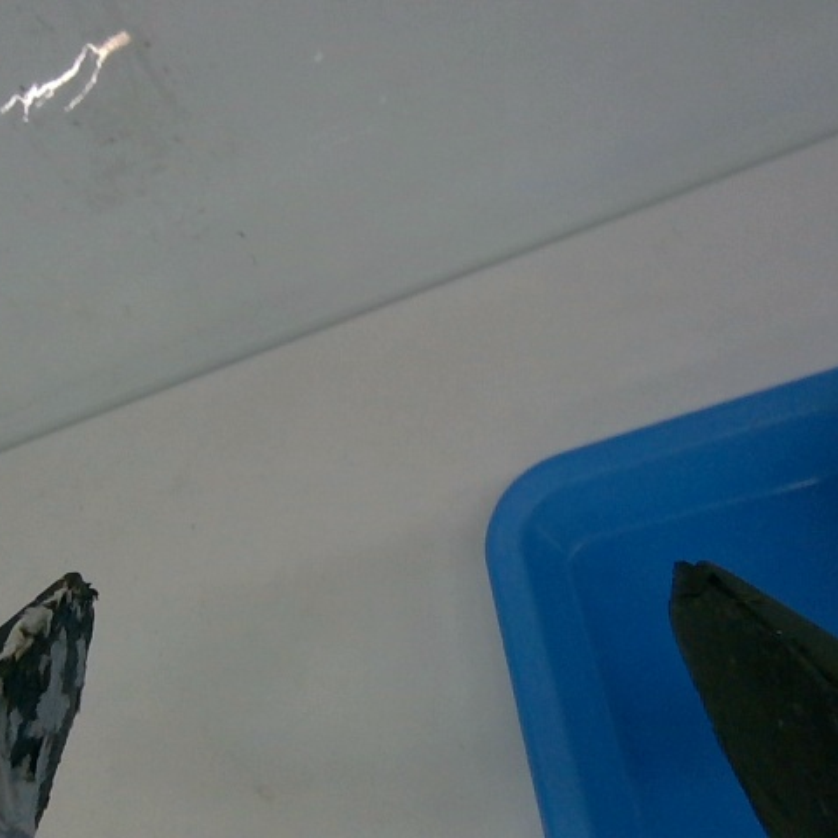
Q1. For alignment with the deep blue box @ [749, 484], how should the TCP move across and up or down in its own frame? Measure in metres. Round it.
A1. right 0.14; down 0.06

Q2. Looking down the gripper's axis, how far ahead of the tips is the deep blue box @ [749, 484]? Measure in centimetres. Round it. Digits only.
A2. 12

